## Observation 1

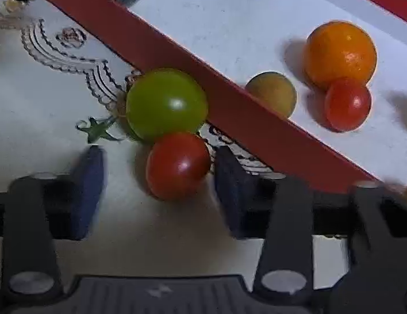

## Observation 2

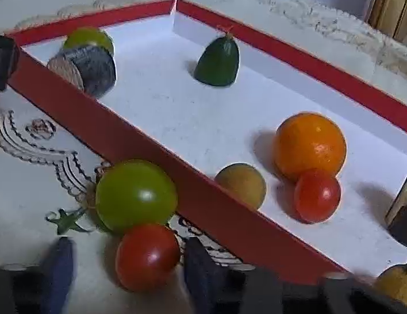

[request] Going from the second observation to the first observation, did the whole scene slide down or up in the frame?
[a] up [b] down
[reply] a
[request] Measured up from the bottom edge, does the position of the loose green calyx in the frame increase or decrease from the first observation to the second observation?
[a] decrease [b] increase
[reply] a
